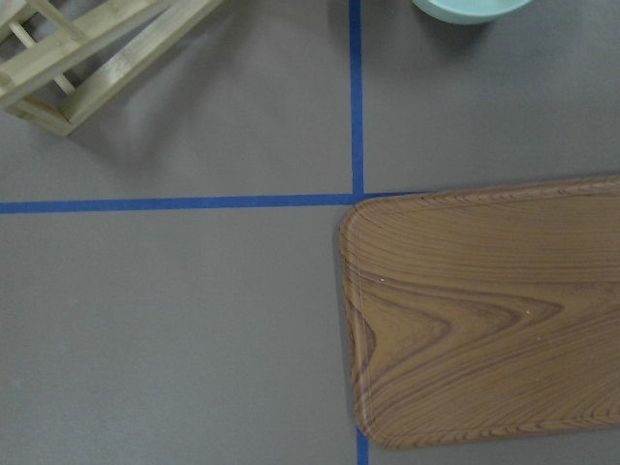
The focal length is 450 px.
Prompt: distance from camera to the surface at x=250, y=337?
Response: About 39.8 cm

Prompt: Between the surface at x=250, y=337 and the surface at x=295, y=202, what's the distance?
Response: About 12.6 cm

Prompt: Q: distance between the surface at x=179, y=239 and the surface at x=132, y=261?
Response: About 4.6 cm

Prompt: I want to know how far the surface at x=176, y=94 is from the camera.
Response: About 39.9 cm

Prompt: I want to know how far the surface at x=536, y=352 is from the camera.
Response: About 38.5 cm

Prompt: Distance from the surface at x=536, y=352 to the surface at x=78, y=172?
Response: About 42.8 cm

